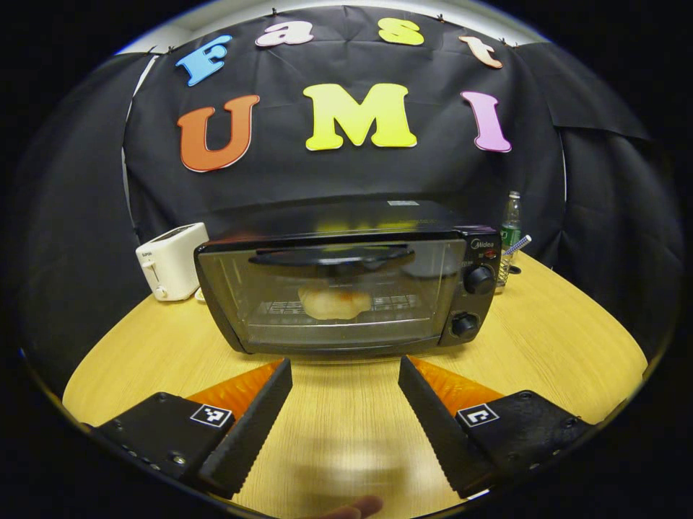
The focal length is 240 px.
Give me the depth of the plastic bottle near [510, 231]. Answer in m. 0.470 m
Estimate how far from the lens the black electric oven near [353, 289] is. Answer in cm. 23.0 cm
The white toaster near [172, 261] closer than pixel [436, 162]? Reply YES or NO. YES
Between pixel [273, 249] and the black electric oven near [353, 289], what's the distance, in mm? 90 mm
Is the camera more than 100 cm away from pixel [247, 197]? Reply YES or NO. NO
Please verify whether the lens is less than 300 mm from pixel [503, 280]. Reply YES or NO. NO
